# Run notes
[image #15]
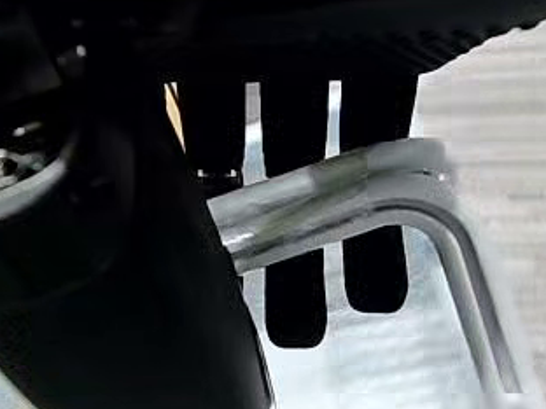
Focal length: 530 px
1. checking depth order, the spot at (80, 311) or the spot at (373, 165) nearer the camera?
spot at (80, 311)
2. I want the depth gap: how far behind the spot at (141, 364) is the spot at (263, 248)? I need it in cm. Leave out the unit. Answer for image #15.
2.1
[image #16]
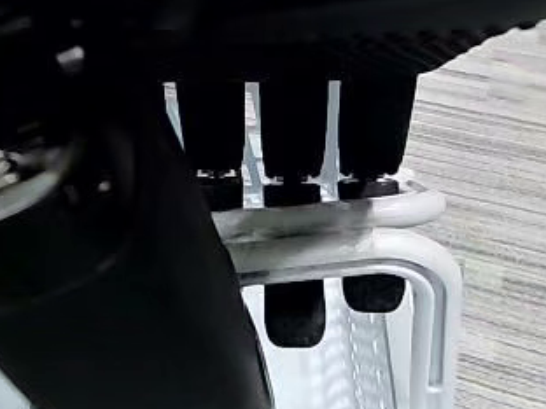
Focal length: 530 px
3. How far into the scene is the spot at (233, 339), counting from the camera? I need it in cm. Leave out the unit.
8.4
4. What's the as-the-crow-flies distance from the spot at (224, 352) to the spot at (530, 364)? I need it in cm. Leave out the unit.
69.3
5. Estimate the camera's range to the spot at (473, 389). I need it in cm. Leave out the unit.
64.5
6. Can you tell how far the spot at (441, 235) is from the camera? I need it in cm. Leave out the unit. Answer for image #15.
10.1
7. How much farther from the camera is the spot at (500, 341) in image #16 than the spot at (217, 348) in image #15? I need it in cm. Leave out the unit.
61.2
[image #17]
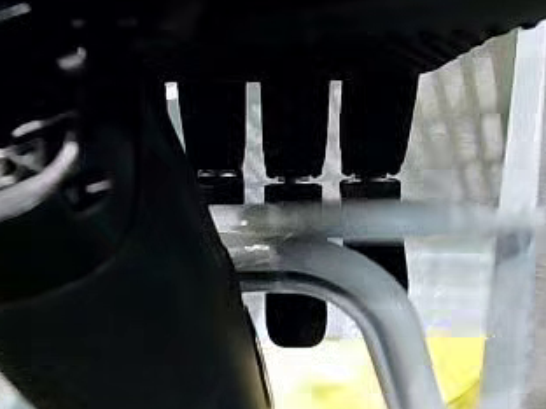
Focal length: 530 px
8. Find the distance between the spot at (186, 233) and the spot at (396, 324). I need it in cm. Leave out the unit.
4.9
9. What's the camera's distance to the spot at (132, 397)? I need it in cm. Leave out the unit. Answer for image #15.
7.2
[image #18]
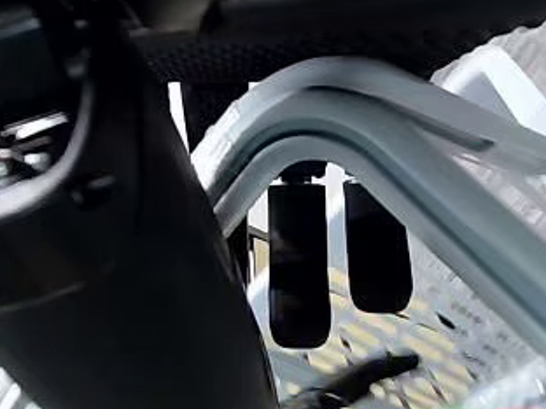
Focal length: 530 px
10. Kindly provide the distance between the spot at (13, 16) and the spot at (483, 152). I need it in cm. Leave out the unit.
8.5
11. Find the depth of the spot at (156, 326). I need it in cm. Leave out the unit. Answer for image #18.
6.8
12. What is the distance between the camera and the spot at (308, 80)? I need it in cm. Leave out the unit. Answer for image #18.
7.9
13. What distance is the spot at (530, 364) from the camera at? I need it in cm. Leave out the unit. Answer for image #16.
66.4
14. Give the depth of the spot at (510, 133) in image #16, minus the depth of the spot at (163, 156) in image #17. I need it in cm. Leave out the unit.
88.1
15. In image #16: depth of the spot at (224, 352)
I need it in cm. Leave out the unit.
8.2
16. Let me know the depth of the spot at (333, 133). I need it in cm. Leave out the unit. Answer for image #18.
8.0
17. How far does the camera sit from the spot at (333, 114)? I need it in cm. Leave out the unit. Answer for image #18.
7.9
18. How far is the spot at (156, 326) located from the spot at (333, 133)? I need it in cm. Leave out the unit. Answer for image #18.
3.8
